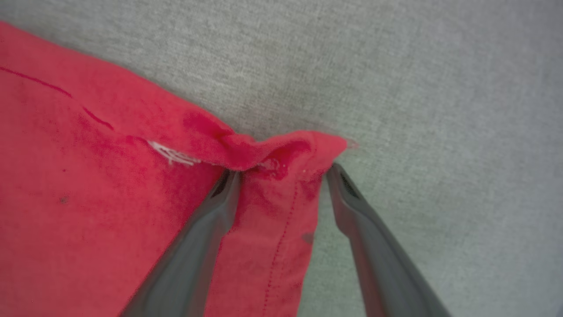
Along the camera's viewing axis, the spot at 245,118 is 93 millimeters out.
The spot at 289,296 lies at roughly 111 millimeters from the camera.
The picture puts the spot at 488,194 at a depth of 120 millimeters.
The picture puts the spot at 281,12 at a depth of 89 millimeters.
